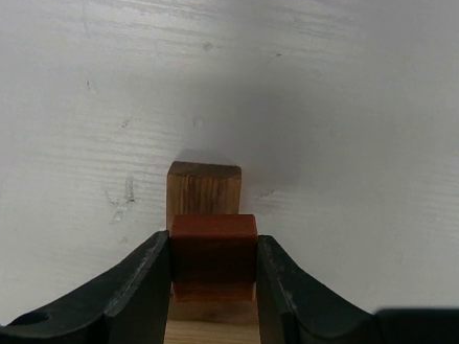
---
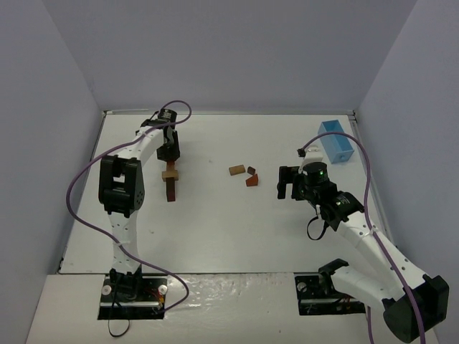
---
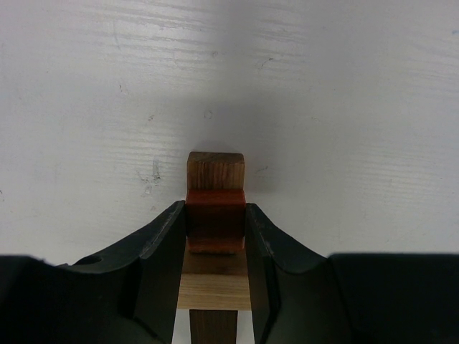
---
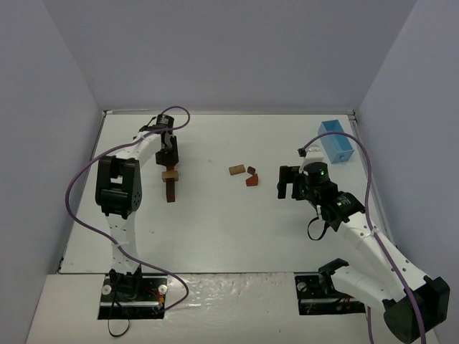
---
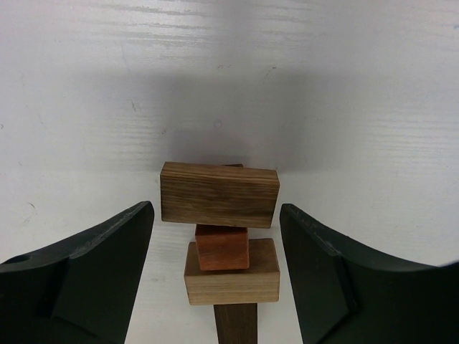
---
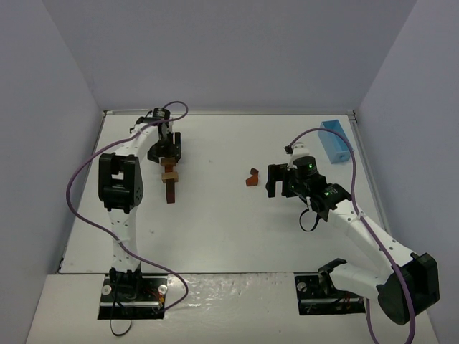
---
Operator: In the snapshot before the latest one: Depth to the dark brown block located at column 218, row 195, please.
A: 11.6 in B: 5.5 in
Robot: B: 5.5 in
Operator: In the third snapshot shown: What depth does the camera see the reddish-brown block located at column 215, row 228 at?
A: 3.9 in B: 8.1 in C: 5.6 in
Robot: C: 5.6 in
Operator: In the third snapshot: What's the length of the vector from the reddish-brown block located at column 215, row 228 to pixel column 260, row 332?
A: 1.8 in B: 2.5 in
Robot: B: 2.5 in
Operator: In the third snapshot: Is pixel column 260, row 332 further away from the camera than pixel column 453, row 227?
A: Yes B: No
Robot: B: No
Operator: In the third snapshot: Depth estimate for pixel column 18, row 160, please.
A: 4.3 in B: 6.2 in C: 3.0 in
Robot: B: 6.2 in
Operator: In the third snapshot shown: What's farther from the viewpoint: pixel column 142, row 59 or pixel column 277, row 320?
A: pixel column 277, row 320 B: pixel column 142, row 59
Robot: B: pixel column 142, row 59
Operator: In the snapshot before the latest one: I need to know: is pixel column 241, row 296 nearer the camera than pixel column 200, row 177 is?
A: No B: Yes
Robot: A: No
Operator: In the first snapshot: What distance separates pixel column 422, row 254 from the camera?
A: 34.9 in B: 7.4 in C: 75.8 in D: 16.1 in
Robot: B: 7.4 in
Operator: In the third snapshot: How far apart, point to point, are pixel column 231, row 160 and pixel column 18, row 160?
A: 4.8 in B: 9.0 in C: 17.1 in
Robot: A: 4.8 in
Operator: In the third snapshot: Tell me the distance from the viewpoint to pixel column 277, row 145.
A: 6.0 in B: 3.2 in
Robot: A: 6.0 in
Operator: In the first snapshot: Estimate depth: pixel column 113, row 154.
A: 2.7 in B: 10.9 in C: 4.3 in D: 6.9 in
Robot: D: 6.9 in
